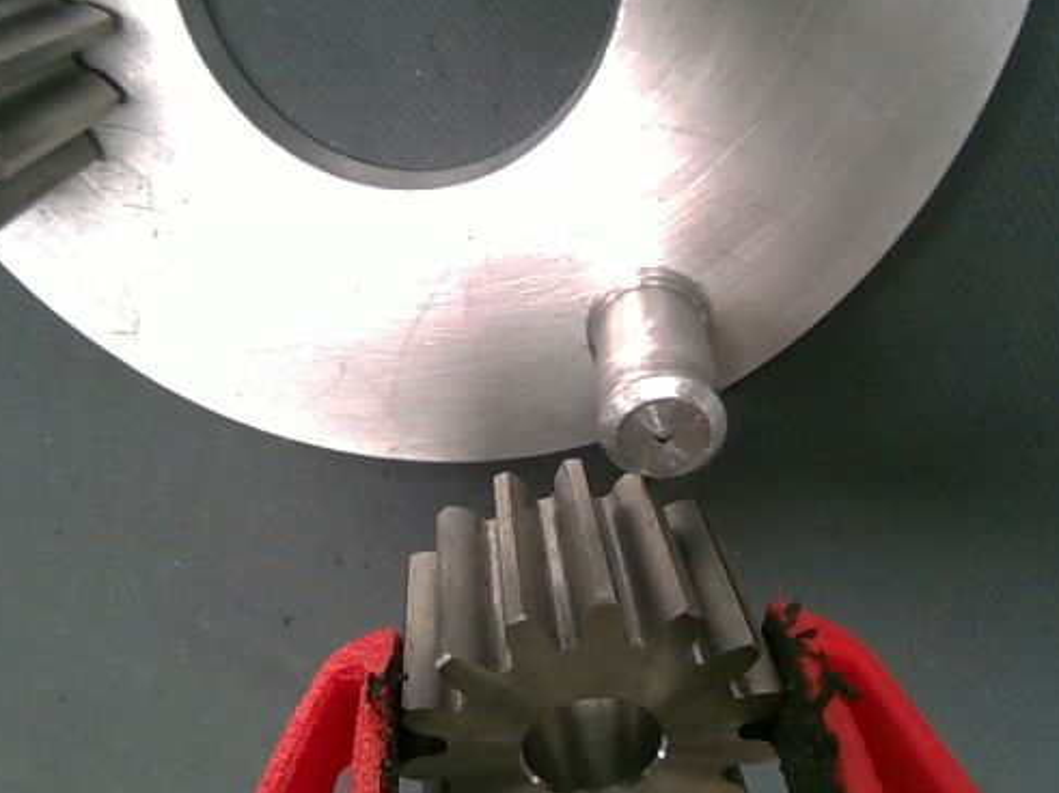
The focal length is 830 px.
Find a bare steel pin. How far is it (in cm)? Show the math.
Location: (661, 373)
Endpoints: (599, 380), (715, 369)
Apparent size = √((715 - 599)² + (380 - 369)²) = 117 px
Actual size ≈ 1.4 cm
Distance = focal length × actual size / apparent size = 830 × 1.4 / 117 = 9.9 cm
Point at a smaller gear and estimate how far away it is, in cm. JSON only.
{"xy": [585, 692], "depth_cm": 8.4}
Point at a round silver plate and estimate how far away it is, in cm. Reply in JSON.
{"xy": [462, 337], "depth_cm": 11.6}
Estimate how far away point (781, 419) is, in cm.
12.7
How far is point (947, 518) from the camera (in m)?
0.138
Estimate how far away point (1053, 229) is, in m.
0.110
